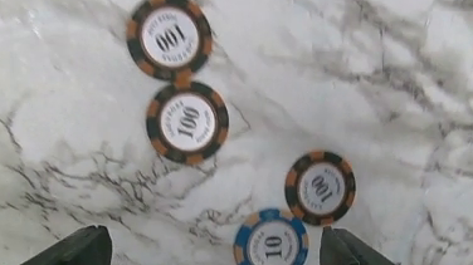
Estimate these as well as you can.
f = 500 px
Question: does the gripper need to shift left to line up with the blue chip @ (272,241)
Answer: No

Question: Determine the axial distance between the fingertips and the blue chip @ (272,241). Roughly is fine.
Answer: 6 cm

